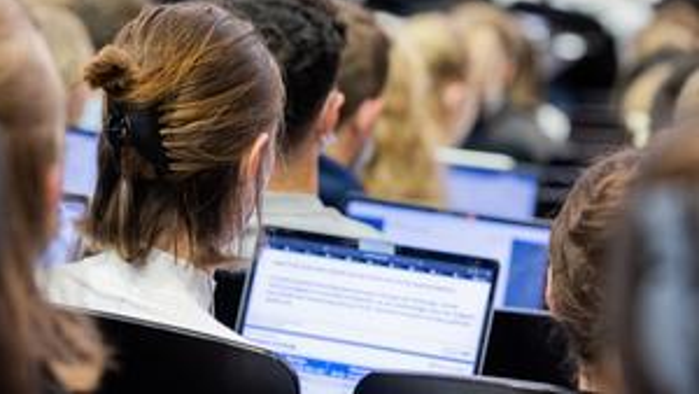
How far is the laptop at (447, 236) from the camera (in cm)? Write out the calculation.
Opposite edges: (347, 210), (549, 237)
Actual size ≈ 35.2 cm
Size in pixels = √((549 − 347)² + (237 − 210)²) = 204 px
Focal length ≈ 3380 px
Distance = focal length × actual size / size in pixels = 3380 × 35.2 / 204 = 583.2 cm
